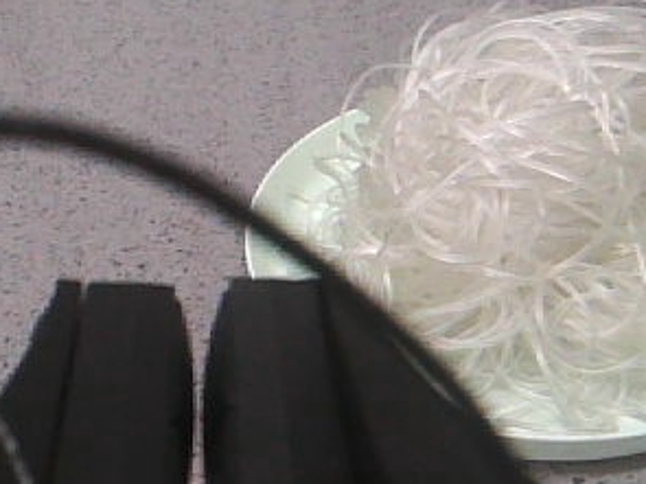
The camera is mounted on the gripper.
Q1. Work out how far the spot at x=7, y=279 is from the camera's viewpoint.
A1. 15.6 inches

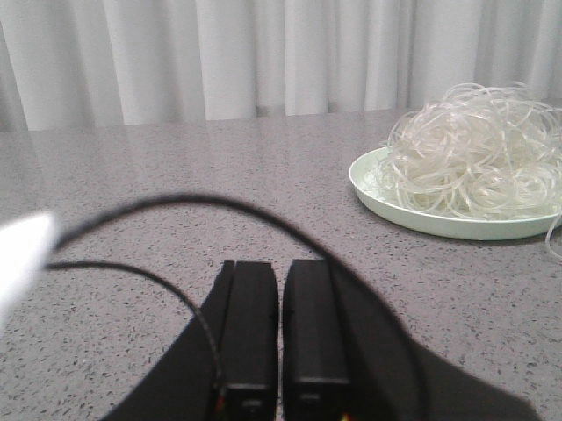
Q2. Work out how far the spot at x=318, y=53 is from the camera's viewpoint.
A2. 26.5 inches

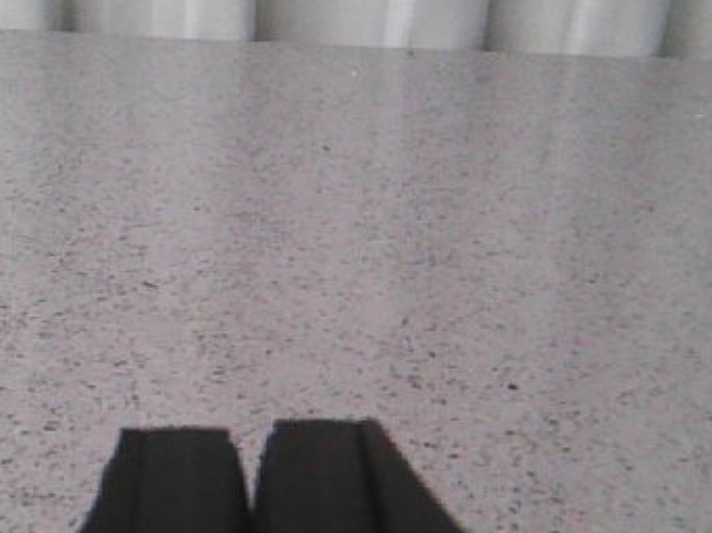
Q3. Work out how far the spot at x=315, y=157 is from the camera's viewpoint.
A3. 19.2 inches

